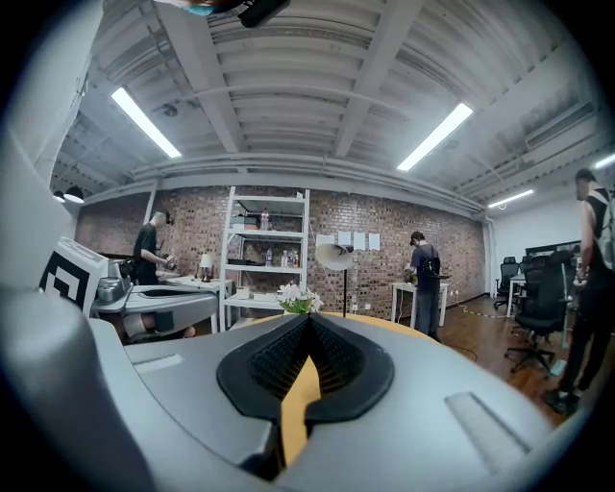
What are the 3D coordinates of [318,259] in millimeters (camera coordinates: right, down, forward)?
(32, 69, 562)

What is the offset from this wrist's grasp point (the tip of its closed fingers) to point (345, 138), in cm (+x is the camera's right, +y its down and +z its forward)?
(44.8, -135.9, 146.4)

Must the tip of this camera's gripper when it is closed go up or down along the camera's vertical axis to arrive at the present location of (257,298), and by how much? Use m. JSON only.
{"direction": "down", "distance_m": 0.594}

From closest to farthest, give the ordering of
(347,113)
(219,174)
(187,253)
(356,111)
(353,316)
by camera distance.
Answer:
(353,316), (356,111), (347,113), (187,253), (219,174)

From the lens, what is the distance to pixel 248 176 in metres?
2.262

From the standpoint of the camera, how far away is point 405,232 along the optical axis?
2.440m

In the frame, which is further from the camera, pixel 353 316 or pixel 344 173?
pixel 344 173

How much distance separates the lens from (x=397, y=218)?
8.071 ft

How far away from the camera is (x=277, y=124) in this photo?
5.408ft

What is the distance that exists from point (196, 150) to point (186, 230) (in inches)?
55.65

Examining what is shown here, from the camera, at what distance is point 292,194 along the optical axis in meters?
2.319

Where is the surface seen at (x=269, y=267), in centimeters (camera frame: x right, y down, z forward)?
(-45.3, 28.0, 155.2)

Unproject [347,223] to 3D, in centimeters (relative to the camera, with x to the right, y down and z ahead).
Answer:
(61.0, -31.3, 233.6)

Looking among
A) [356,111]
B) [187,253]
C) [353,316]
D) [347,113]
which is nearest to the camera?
[353,316]

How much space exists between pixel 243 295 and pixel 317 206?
5.579ft

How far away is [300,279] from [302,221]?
2.936 feet

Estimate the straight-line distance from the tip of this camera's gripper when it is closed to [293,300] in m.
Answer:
0.502

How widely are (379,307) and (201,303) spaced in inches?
104.15

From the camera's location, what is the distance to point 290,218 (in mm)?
2253

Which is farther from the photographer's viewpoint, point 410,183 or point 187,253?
point 410,183

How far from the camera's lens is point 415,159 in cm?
137.3

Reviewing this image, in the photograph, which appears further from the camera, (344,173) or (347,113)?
(344,173)

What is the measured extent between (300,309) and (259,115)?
2234mm

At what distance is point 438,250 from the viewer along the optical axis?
248.9 centimetres

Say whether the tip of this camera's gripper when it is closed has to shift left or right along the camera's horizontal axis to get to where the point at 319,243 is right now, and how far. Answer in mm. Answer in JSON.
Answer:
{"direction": "right", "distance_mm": 148}

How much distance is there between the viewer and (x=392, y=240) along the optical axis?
2384 millimetres

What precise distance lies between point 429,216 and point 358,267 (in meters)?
2.027
